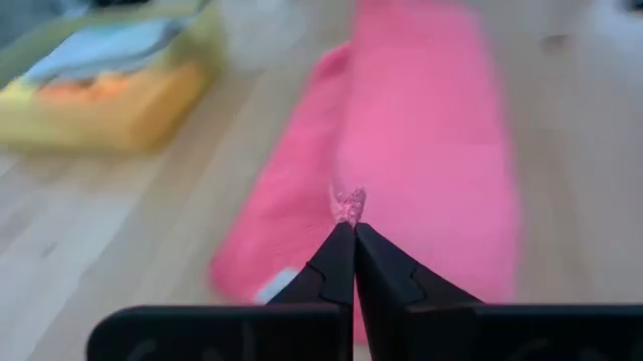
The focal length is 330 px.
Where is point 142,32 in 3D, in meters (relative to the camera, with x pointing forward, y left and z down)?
(0.332, 0.187, -0.156)

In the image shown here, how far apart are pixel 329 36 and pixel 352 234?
35.8 centimetres

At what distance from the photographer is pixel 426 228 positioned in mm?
177

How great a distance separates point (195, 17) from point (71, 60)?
12.6 centimetres

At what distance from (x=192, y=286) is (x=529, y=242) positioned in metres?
0.211

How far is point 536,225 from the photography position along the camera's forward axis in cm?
19.5

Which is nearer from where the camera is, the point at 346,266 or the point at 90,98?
the point at 346,266

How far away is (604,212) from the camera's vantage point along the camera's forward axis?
0.192m

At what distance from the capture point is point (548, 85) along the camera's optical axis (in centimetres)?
27.1

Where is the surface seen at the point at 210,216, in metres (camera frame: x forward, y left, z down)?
(0.248, 0.087, 0.024)

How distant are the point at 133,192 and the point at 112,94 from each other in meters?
0.088

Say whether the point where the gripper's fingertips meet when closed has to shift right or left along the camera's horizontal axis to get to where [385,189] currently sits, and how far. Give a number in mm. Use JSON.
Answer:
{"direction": "right", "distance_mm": 27}

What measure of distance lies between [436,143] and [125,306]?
232mm

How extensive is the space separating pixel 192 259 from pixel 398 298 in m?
0.198

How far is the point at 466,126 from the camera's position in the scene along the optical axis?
0.225 metres

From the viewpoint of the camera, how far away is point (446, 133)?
0.222 m

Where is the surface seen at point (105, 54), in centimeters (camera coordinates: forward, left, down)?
(30.6, 20.7, -12.3)

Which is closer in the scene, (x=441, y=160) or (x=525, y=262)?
(x=525, y=262)

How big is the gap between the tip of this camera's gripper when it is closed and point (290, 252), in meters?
0.105

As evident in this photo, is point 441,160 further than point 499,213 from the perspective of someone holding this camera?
Yes

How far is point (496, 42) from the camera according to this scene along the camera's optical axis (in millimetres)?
324

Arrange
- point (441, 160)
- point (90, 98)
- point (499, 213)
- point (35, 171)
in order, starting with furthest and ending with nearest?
point (35, 171)
point (90, 98)
point (441, 160)
point (499, 213)

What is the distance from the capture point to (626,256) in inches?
6.87

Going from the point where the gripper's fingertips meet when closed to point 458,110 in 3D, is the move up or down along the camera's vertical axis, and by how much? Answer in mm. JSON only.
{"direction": "up", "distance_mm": 73}

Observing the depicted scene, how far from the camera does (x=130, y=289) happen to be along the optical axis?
0.219m

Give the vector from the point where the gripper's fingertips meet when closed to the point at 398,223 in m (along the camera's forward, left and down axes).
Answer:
(0.071, -0.031, 0.003)

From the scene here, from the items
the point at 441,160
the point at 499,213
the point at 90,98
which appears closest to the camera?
the point at 499,213
